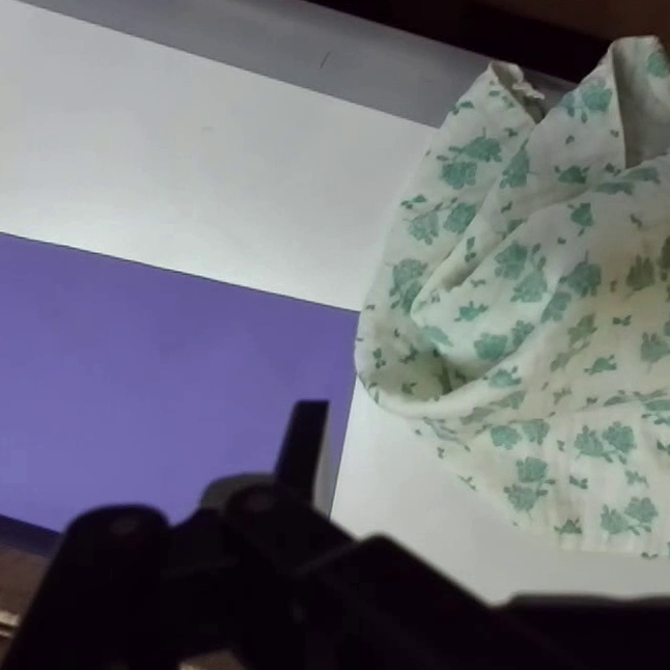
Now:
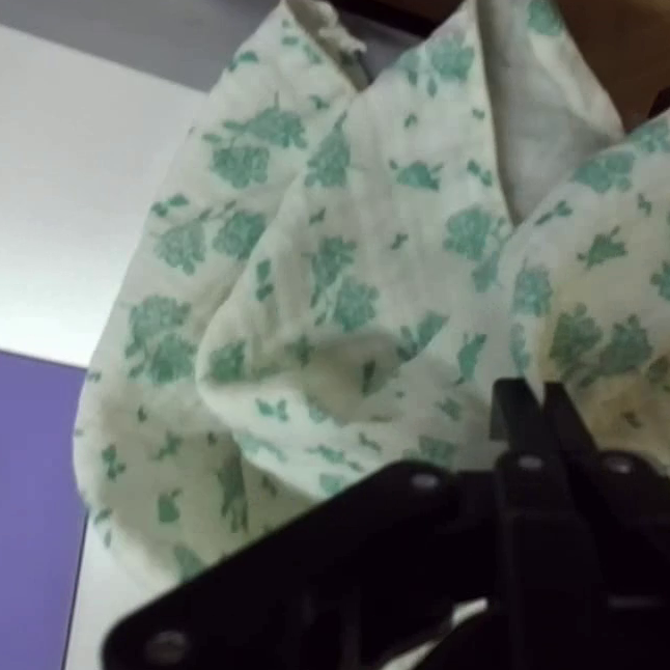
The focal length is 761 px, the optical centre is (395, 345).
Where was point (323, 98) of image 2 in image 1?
[513, 129]
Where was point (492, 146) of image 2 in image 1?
[623, 154]
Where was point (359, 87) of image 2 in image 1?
[536, 120]
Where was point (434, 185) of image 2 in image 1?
[582, 180]
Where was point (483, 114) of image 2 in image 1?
[618, 133]
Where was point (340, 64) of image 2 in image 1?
[524, 106]
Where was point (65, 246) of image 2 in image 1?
[341, 229]
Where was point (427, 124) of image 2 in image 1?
[580, 142]
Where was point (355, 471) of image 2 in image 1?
[539, 369]
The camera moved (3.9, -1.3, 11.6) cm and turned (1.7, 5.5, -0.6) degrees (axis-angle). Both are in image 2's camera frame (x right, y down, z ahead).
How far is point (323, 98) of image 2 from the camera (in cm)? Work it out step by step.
In image 1: (513, 129)
Lens distortion: small
Corrected for the turn = (513, 129) rotated by (-1.7, -5.5, 0.6) degrees = (441, 156)
Disparity in x = 441 - 323 = 118 px
Pixels from centre = 441 - 395 = 46 px
Depth = (focal length * move right - pixels from centre * move ahead) / disparity = (761 * 3.9 - 46 * 11.6) / 118 = (2967.9 - 533.6) / 118 = 2434.3 / 118 = 20.6 cm
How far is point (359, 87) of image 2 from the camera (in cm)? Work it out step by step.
In image 1: (536, 120)
Lens distortion: small
Corrected for the turn = (536, 120) rotated by (-1.7, -5.5, 0.6) degrees = (463, 148)
Disparity in x = 463 - 359 = 104 px
Pixels from centre = 463 - 395 = 68 px
Depth = (focal length * move right - pixels from centre * move ahead) / disparity = (761 * 3.9 - 68 * 11.6) / 104 = (2967.9 - 788.8) / 104 = 2179.1 / 104 = 21.0 cm
